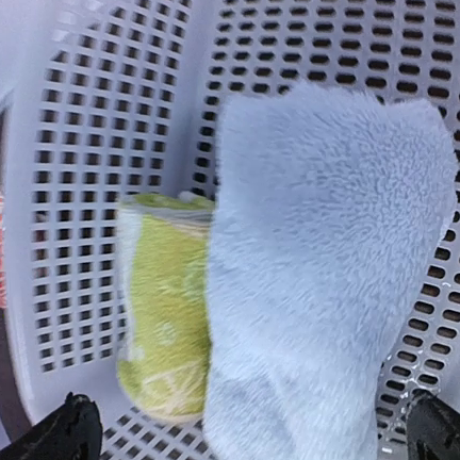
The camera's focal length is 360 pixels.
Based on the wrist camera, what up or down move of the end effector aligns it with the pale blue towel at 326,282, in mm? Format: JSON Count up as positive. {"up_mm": 23}
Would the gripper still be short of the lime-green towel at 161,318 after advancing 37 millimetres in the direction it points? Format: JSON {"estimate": true}
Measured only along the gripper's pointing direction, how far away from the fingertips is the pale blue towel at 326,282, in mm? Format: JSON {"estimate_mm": 38}
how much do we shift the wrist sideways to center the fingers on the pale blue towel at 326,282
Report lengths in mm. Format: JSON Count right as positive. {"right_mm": 25}
